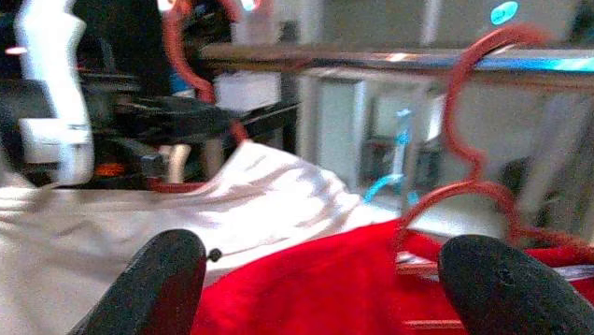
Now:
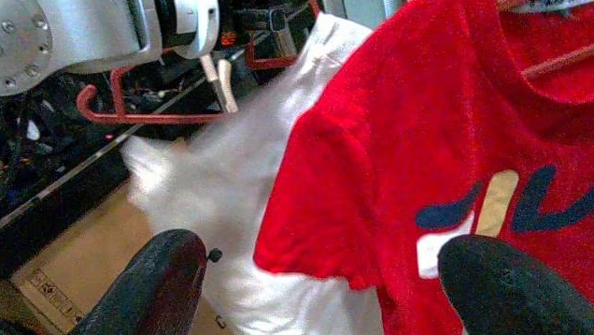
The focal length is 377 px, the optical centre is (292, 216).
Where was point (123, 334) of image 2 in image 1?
on the gripper
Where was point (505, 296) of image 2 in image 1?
on the gripper
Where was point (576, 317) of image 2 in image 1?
on the gripper
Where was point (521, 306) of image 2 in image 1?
on the gripper
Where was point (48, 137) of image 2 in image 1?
out of view
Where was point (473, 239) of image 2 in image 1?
on the gripper
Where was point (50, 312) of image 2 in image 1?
out of view
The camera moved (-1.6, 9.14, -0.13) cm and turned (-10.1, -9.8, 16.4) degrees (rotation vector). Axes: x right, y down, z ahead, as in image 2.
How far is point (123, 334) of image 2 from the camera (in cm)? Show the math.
Match in image 1: it moves with the camera, so can't triangulate
Depth ≈ 6.3 cm
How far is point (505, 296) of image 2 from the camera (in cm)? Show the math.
Match in image 1: it moves with the camera, so can't triangulate
Depth ≈ 7.4 cm
